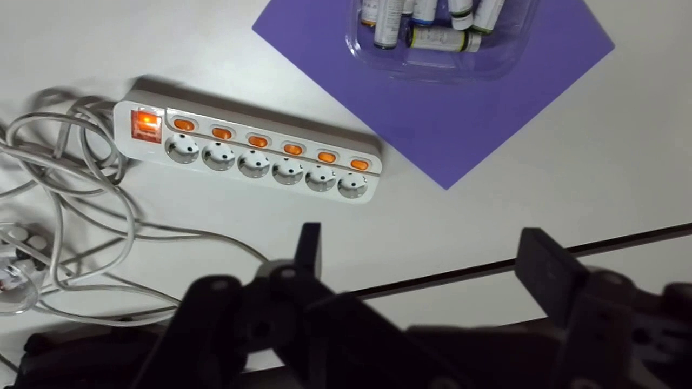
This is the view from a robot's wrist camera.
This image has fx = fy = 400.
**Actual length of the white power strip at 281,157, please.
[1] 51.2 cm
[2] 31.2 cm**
2

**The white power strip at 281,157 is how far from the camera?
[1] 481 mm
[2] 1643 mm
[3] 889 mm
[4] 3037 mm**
1

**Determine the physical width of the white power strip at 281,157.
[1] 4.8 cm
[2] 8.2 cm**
2

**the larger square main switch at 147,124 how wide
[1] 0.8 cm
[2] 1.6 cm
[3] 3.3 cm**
3

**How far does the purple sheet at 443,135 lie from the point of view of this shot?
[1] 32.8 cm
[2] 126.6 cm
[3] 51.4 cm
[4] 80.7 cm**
3

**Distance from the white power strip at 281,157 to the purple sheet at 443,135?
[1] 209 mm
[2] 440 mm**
1

